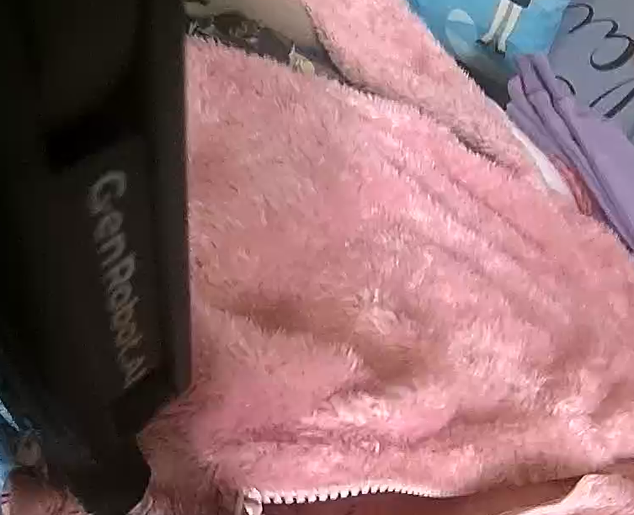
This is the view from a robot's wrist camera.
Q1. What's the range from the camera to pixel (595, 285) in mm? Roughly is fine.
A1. Along the camera's viewing axis, pixel (595, 285) is 416 mm out.

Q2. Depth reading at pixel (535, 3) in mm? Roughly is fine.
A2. The camera depth at pixel (535, 3) is 682 mm.

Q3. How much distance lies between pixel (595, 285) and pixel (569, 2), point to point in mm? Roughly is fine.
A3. distance from pixel (595, 285) to pixel (569, 2) is roughly 478 mm

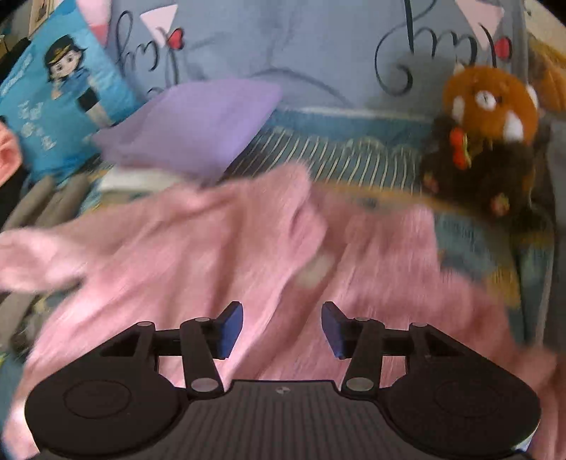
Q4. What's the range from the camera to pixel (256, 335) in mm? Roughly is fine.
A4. Along the camera's viewing axis, pixel (256, 335) is 173 mm out.

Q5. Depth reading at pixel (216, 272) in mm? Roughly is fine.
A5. The camera depth at pixel (216, 272) is 197 mm.

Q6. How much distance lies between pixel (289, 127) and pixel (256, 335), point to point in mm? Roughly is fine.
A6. distance from pixel (289, 127) to pixel (256, 335) is roughly 350 mm

